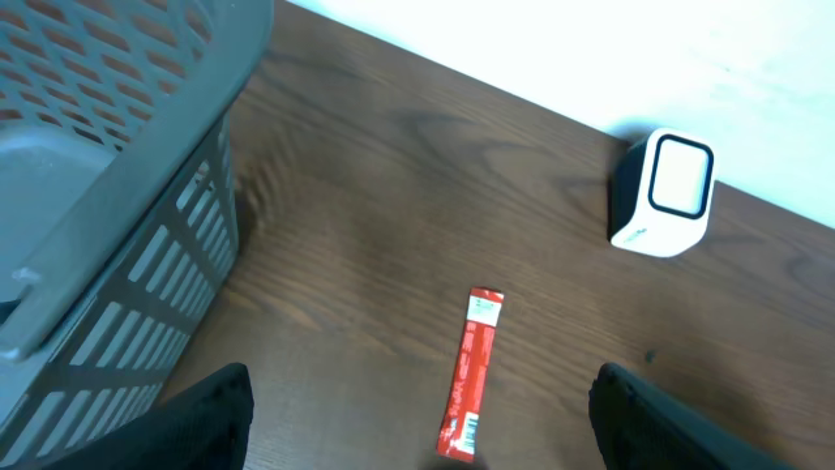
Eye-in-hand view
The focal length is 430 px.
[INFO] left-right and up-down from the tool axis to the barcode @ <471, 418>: 4.7 centimeters to the right, then 24.9 centimeters down
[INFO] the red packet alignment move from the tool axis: 3.3 centimeters to the right, then 25.9 centimeters down
